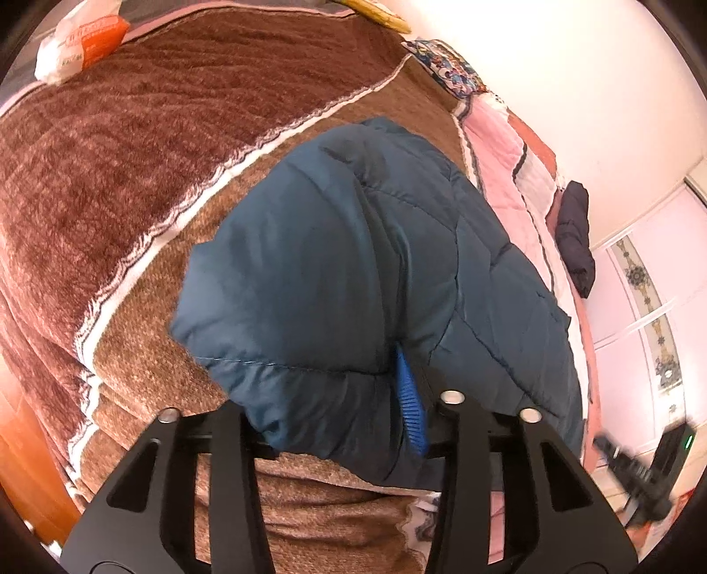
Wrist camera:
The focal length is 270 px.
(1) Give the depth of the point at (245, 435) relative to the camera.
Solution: 6.4 cm
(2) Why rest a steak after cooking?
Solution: To keep its juices in
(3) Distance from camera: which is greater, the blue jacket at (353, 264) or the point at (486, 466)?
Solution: the blue jacket at (353, 264)
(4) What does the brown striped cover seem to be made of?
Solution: Soft, plush fabric
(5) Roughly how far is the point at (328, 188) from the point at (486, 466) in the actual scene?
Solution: 12.2 cm
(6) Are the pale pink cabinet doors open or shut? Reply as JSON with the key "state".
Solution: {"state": "shut"}
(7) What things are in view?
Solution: A dark blue padded garment on a striped bed cover, a patterned cushion, a white and orange plastic packet, a dark bundle by the wall, pale pink cabinet doors and black grippers.
